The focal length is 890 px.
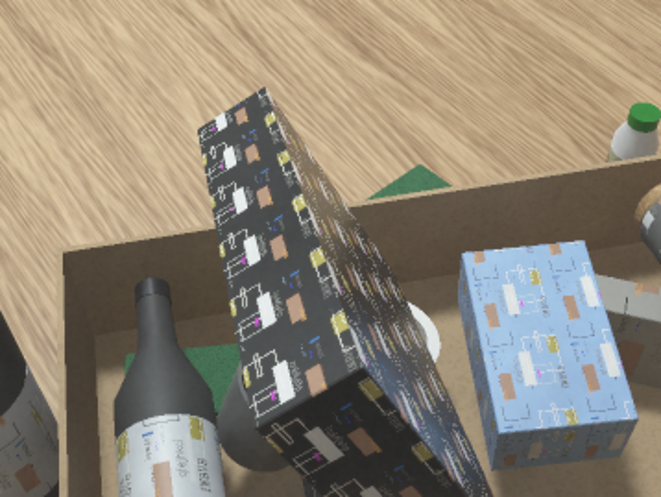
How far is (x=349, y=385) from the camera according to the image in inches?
15.21

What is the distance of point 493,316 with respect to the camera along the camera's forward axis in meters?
0.650

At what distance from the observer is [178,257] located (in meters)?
0.773

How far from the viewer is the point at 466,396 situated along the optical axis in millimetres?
776

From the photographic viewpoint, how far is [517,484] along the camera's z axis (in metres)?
0.718

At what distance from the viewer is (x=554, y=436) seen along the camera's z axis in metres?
0.606

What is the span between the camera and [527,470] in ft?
2.385

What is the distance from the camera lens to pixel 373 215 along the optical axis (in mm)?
783
